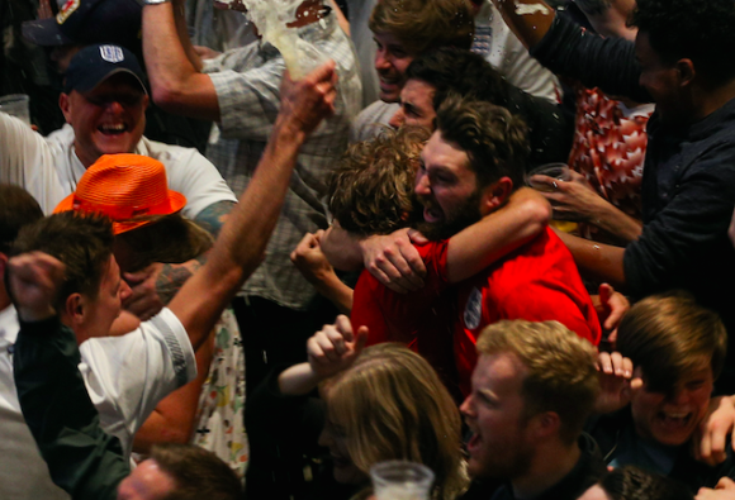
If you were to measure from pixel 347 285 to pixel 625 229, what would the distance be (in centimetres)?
110

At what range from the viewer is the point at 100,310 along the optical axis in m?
7.33

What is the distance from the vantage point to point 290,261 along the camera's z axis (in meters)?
9.75

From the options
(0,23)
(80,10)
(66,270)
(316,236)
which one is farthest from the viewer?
(0,23)

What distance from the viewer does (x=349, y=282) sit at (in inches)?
379

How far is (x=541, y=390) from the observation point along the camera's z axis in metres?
6.63

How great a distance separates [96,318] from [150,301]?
74 cm

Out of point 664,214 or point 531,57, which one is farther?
point 531,57

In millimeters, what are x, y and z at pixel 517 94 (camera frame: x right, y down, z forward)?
(502, -521, 9563)

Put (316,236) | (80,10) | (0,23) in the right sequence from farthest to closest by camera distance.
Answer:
(0,23)
(80,10)
(316,236)

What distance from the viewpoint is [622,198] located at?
909 cm

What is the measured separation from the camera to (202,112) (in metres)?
9.71

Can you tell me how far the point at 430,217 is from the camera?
308 inches

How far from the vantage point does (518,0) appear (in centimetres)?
975

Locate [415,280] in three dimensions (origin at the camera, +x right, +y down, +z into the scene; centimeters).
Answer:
(12, 8, 751)

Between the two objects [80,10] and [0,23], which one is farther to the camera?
[0,23]

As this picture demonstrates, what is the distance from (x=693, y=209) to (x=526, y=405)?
1631 mm

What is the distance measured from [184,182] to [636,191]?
4.94 feet

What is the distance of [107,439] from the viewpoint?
6791 millimetres

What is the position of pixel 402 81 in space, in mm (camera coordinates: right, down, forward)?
(117, -565, 9584)

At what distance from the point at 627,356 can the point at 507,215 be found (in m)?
0.58

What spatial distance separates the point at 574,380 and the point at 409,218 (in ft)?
4.89

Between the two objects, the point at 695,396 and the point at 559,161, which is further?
the point at 559,161
